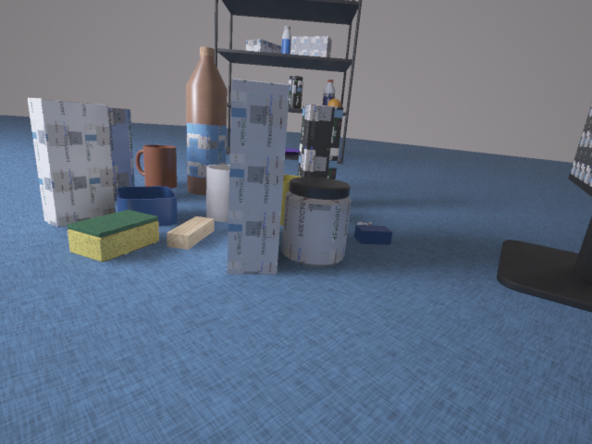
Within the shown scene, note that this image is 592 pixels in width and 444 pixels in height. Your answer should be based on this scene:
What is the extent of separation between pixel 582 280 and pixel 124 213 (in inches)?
23.99

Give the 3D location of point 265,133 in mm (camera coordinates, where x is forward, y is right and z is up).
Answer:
(346, -31, 92)

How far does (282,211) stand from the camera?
577 mm

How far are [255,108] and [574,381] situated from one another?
0.36 m

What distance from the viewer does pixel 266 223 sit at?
14.75 inches

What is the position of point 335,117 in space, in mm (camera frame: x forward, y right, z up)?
(675, 80, 211)

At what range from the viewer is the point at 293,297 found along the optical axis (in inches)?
13.65

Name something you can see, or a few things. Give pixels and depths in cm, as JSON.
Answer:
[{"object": "jar", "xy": [315, 221], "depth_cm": 40.1}, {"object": "box", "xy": [256, 175], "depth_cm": 35.7}, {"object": "sponge", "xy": [113, 234], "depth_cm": 39.4}, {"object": "bottle", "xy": [205, 121], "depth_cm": 71.3}]

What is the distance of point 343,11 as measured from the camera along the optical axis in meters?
1.54

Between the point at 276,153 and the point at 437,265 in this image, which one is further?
the point at 437,265

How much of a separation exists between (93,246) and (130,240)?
0.04m

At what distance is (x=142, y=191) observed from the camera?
59.1 cm

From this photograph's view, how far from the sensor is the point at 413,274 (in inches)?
16.85

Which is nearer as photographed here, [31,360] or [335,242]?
[31,360]

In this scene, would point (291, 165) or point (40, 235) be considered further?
point (291, 165)

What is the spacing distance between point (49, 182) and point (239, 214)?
30.7cm

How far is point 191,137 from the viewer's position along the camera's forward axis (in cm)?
73.0

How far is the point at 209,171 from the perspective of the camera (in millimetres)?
563
